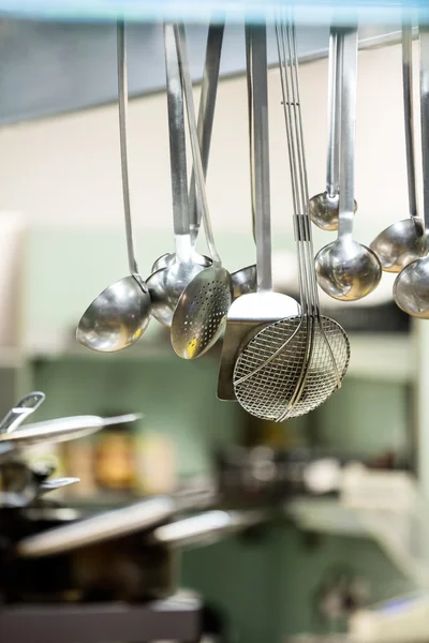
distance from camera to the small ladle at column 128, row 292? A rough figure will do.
The small ladle at column 128, row 292 is at a depth of 1.59 metres.
